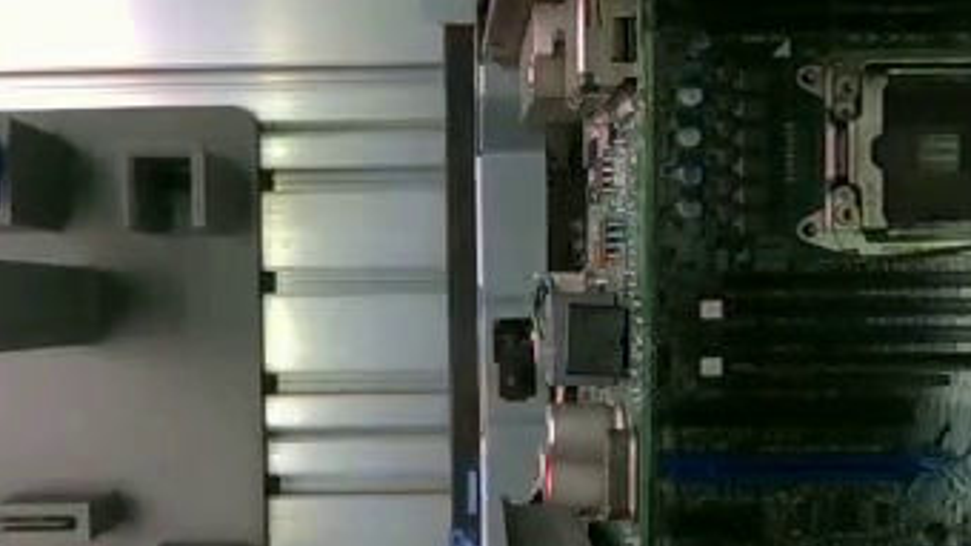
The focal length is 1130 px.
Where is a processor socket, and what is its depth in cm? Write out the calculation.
Position in the image: (941, 152)
Opposite edges: (933, 51), (937, 248)
Size in the image = sqrt((937 - 933)^2 + (248 - 51)^2) = 197 px
Real size ≈ 7.2 cm
Depth = focal length * real size / size in the image = 1130 * 7.2 / 197 = 41.3 cm
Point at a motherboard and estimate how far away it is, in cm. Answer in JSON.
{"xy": [952, 232], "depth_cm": 41.3}
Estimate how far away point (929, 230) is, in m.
0.41
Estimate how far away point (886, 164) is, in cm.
41.2
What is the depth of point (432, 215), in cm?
43.7
